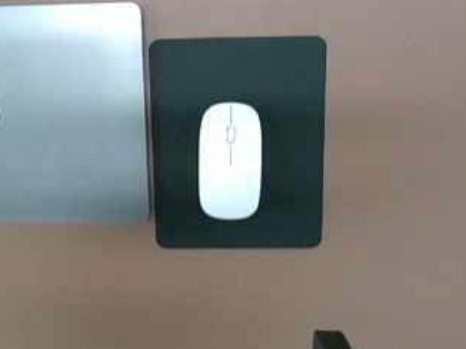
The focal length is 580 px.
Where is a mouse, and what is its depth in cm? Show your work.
Pixel: (229, 136)
Endpoints: (229, 103), (229, 218)
Apparent size = 218 - 103 = 115 px
Physical size ≈ 11.1 cm
Depth = focal length · physical size / apparent size = 580 · 11.1 / 115 = 56.0 cm
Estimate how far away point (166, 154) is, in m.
0.56
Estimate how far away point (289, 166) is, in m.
0.56
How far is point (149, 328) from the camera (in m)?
0.60
